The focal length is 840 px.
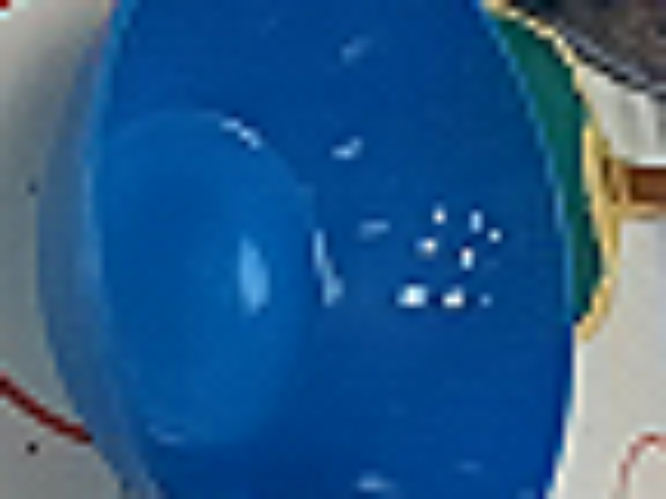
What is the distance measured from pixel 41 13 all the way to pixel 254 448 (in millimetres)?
123

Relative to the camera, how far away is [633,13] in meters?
0.391

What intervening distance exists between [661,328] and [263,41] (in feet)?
1.147

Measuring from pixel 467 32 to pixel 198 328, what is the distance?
0.110 metres

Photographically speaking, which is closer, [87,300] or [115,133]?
[87,300]

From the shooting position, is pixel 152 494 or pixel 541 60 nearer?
pixel 152 494

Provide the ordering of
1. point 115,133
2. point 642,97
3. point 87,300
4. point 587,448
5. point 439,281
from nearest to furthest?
point 87,300
point 115,133
point 439,281
point 587,448
point 642,97

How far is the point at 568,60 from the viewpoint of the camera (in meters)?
0.412

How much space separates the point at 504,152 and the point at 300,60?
0.214 ft

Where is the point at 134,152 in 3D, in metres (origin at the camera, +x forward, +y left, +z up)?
(0.219, 0.051, 0.025)

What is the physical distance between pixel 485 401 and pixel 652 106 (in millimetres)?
372

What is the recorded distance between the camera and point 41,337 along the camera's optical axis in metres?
0.196

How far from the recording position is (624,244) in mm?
464

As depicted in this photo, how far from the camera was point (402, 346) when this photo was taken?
247 millimetres

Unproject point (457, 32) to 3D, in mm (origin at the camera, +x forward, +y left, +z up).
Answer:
(230, -35, 61)

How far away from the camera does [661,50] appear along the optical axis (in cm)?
44.8

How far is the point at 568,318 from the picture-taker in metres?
0.238

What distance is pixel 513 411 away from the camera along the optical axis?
0.756 feet

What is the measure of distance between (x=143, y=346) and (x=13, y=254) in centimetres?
4.0

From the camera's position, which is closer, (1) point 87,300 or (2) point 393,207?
(1) point 87,300

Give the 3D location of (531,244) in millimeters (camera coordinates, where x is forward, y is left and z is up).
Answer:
(244, -59, 1)

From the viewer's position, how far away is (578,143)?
0.407m

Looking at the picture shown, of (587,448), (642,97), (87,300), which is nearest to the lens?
(87,300)
